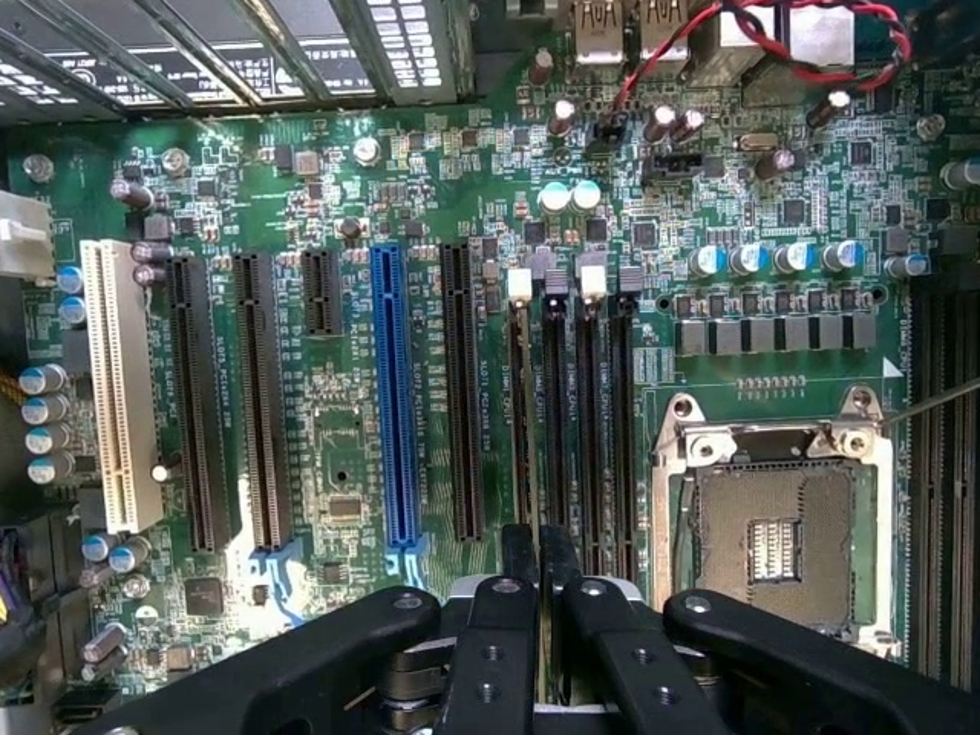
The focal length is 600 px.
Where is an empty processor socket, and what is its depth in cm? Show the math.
Location: (774, 535)
Edge pixels: (698, 543), (851, 545)
Apparent size = √((851 − 698)² + (545 − 543)²) = 153 px
True size ≈ 5.0 cm
Distance = focal length × true size ÷ apparent size = 600 × 5.0 ÷ 153 = 19.6 cm
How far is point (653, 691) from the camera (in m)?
0.076
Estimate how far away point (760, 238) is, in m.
0.185
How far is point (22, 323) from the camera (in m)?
0.187
